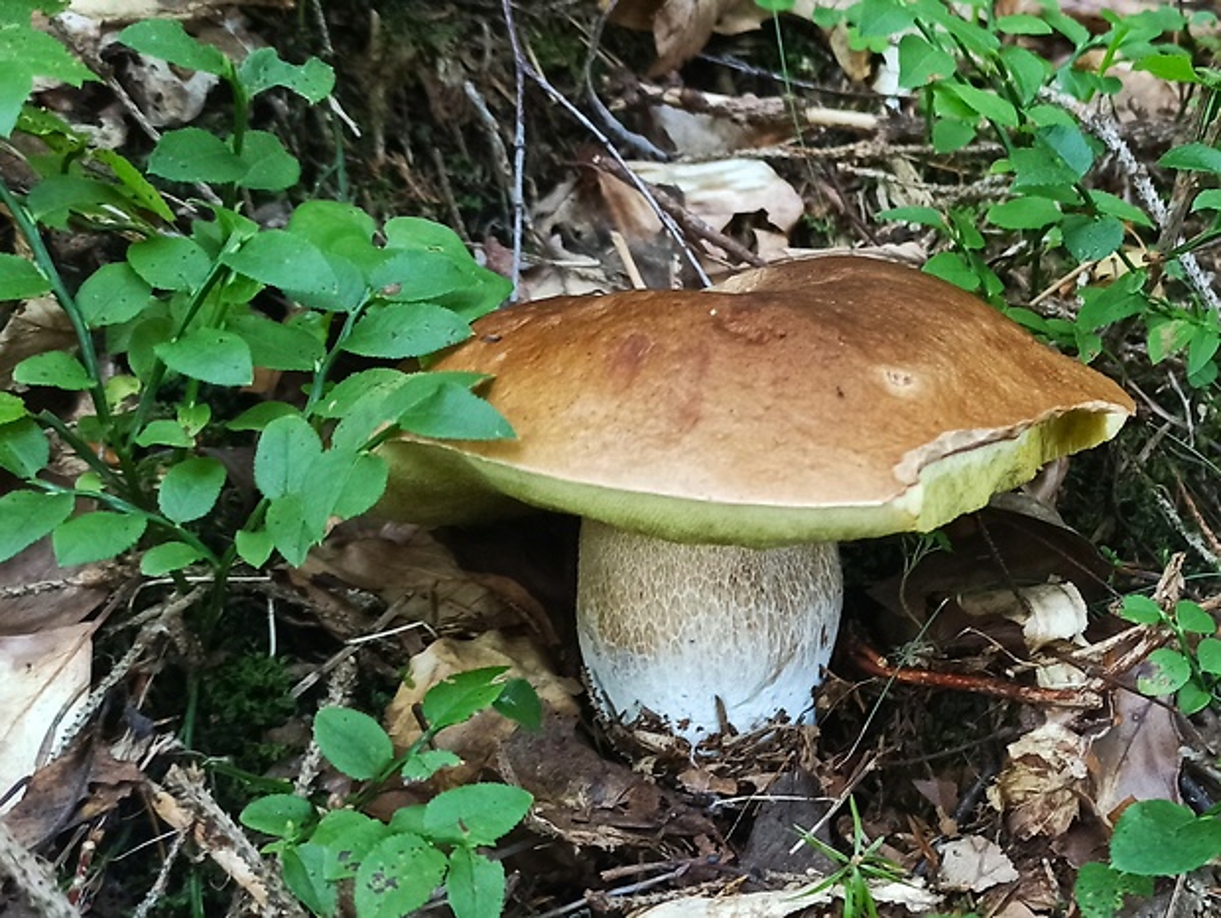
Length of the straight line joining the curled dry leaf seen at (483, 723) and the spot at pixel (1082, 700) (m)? 0.124
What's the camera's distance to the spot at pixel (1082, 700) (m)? 0.320
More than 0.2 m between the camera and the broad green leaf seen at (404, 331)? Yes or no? Yes
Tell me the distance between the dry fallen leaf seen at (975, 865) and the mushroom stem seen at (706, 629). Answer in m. 0.071
